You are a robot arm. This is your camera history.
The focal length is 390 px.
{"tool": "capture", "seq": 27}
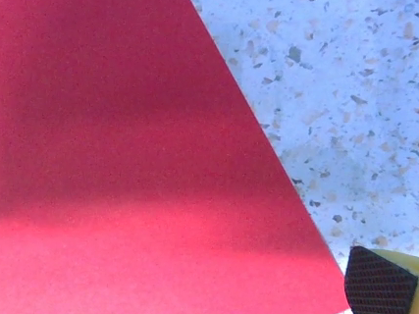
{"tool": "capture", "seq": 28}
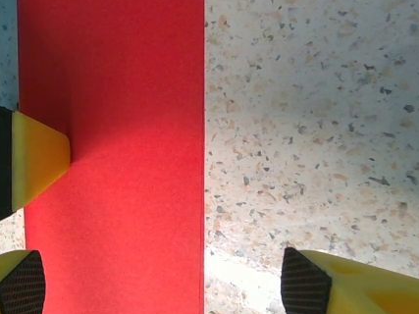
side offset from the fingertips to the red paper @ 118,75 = 18mm to the left
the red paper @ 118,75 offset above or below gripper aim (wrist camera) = 21mm up
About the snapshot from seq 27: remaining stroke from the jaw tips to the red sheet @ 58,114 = 31mm
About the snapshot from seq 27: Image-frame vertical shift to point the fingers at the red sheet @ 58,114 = up
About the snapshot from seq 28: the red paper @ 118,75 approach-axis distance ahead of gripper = 84mm
